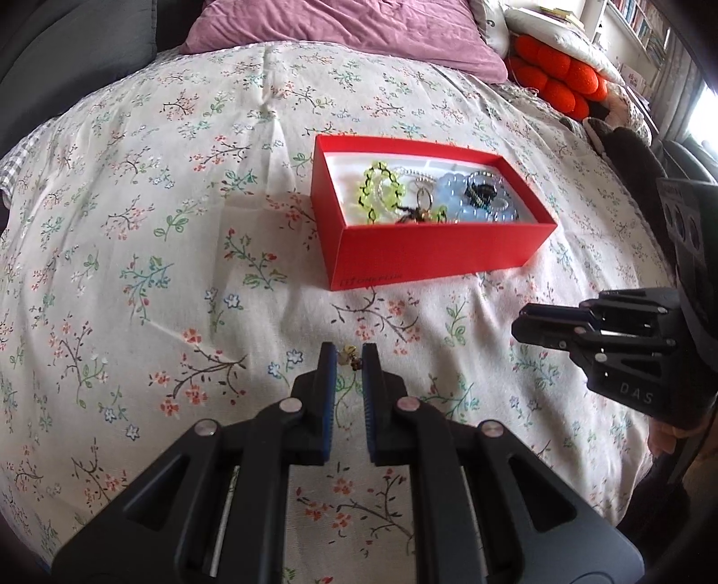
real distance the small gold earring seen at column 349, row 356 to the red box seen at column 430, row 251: 78 millimetres.
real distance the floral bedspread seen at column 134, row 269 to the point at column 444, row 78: 541 millimetres.
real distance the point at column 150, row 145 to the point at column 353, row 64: 312 millimetres.
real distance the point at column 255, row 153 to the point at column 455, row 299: 211 millimetres.
